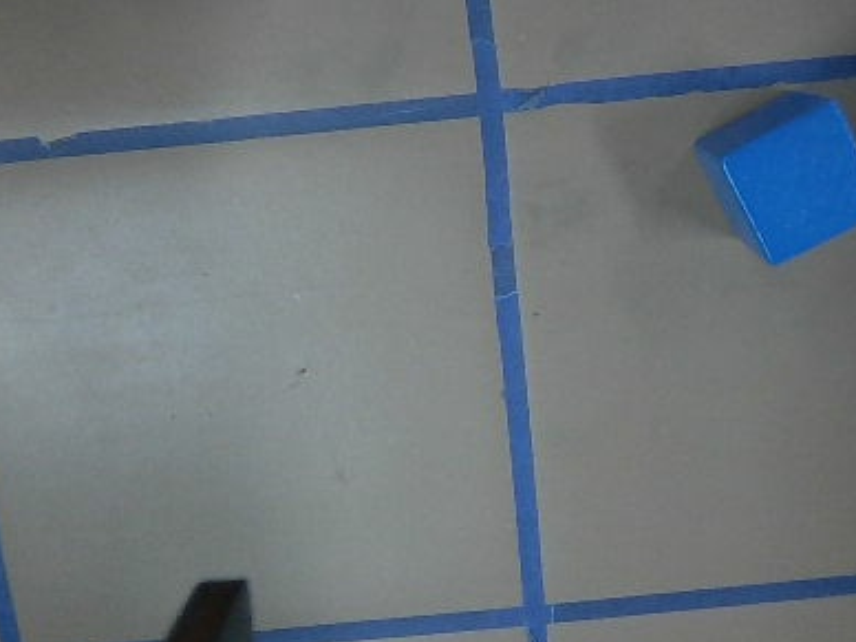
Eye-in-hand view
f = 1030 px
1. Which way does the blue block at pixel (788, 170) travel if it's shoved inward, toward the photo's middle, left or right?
left
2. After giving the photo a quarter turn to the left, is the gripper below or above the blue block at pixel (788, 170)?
below
